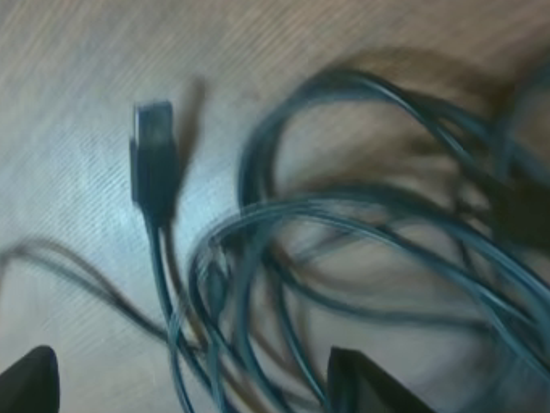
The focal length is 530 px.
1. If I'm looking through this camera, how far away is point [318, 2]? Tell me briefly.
Close to 14.5 cm.
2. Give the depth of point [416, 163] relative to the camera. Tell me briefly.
14.9 cm, roughly.
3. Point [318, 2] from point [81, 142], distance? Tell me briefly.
The distance is about 10.4 cm.
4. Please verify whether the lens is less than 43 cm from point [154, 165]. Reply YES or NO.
YES
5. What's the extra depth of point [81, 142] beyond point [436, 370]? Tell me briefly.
2.7 cm behind.
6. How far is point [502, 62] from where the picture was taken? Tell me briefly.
13.4 cm.
